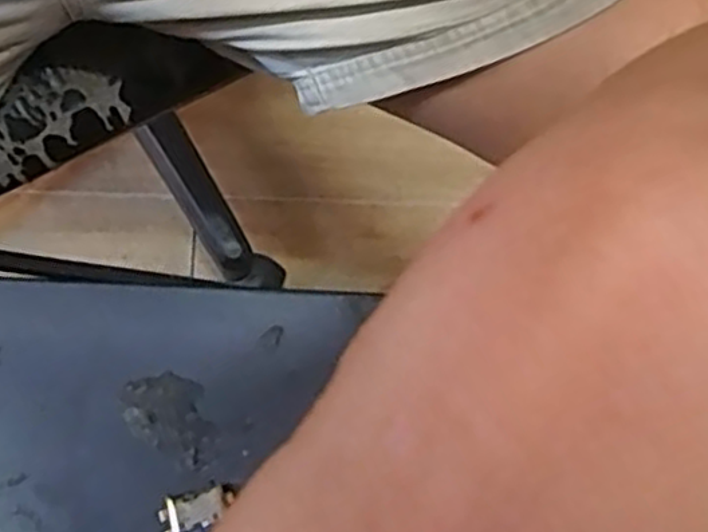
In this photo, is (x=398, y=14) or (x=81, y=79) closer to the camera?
(x=398, y=14)

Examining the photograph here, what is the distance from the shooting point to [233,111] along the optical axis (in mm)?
1037

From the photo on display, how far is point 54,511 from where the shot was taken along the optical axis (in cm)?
13.0

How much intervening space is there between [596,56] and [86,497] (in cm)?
36.6

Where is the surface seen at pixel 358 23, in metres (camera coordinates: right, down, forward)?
(0.002, -0.123, 0.431)

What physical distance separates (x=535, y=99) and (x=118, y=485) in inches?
13.92

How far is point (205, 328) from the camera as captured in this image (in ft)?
0.462

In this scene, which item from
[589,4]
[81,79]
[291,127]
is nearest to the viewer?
[589,4]

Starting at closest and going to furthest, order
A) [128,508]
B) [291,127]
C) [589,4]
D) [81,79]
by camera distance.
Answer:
[128,508]
[589,4]
[81,79]
[291,127]

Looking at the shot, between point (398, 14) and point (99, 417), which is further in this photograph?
point (398, 14)

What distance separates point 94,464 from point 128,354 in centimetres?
1.8

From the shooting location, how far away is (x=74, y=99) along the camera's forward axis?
51.9 centimetres

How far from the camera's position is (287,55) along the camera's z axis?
0.469 m

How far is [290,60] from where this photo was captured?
47.4 cm

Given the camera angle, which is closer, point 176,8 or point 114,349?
point 114,349

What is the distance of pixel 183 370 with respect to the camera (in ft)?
0.454

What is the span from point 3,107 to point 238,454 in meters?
0.431

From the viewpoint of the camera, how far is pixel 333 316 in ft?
0.463

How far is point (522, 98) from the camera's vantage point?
17.42 inches

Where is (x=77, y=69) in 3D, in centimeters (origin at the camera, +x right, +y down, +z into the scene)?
(-16.8, -12.0, 51.2)

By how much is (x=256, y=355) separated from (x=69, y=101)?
426 millimetres

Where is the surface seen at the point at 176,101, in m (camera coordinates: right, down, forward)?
(-0.114, -0.105, 0.543)
